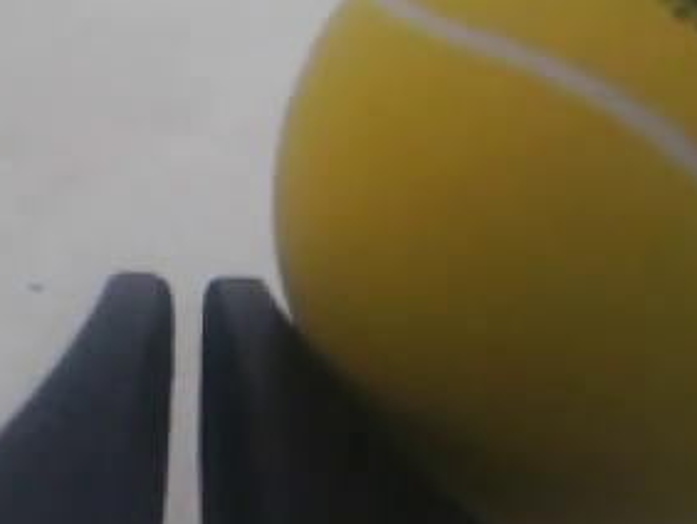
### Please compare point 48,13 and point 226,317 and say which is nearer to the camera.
Point 226,317.

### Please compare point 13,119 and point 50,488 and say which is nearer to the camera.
Point 50,488.

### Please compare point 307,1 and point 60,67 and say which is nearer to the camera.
Point 60,67.

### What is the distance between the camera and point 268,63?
502 millimetres.

